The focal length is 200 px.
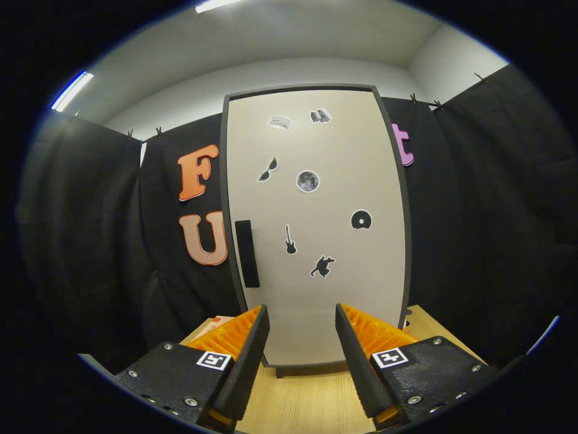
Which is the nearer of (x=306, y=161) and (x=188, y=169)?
(x=306, y=161)

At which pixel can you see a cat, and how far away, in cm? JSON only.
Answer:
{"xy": [323, 266], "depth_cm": 36.4}

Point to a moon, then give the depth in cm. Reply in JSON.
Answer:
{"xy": [307, 181], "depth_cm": 37.6}

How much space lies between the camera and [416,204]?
83.6 cm

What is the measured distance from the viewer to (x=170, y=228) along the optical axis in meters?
0.946

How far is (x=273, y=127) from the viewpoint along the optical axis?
0.387 meters

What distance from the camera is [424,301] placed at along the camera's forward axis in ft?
2.552

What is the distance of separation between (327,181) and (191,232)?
0.799m

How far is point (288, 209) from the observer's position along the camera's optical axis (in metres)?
0.378

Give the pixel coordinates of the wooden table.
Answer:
[306,404]

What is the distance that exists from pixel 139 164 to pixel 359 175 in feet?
4.409

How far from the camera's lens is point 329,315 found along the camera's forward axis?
1.175ft

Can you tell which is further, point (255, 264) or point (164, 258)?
point (164, 258)

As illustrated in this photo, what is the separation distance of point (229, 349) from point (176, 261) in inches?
41.68

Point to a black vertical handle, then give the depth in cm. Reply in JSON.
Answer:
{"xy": [247, 253], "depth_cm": 36.4}

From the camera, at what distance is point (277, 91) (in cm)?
39.1

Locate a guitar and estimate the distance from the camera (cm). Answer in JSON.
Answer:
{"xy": [290, 239], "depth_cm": 37.2}

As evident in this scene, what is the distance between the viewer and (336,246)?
364 millimetres

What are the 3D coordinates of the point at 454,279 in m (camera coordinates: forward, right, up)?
(0.712, 0.867, -0.367)

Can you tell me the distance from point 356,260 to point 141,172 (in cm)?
131.5

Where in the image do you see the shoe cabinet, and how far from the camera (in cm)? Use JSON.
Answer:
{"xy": [318, 229], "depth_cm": 36.9}

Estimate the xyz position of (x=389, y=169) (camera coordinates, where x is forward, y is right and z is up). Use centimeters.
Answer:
(35.9, 20.4, 11.6)
